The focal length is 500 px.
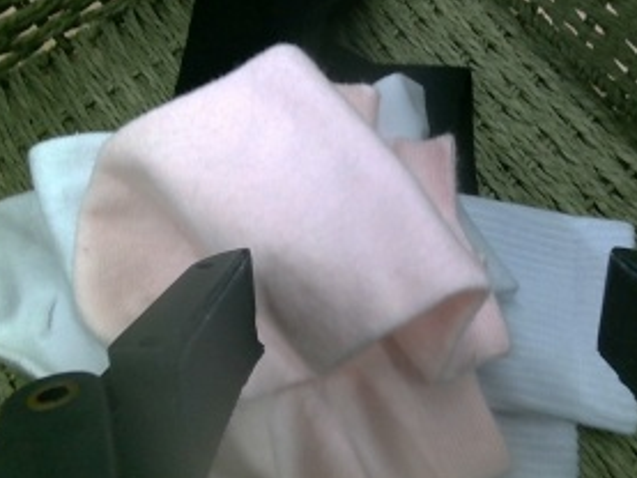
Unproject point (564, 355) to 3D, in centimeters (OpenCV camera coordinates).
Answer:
(7.6, 3.6, 14.5)

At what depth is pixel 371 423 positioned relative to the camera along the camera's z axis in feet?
0.419

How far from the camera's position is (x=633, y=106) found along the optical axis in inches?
6.93

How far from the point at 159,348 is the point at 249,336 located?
0.090ft

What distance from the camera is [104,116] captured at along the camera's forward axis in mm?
218

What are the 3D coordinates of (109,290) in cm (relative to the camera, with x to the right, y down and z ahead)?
(-5.7, 1.4, 14.5)

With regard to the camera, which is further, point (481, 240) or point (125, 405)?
point (481, 240)

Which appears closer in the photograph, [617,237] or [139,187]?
[139,187]

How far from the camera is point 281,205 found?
11.8cm

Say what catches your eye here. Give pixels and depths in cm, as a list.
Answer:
- folded pink sock (288, 203): 11.7 cm

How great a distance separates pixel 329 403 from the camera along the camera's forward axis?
0.130 meters

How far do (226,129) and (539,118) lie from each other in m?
0.125

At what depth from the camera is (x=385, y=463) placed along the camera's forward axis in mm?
125

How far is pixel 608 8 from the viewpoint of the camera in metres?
0.163

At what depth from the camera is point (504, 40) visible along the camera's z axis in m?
0.198

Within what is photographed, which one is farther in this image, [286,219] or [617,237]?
[617,237]

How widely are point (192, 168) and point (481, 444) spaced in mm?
101

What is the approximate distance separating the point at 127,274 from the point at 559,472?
0.138 m
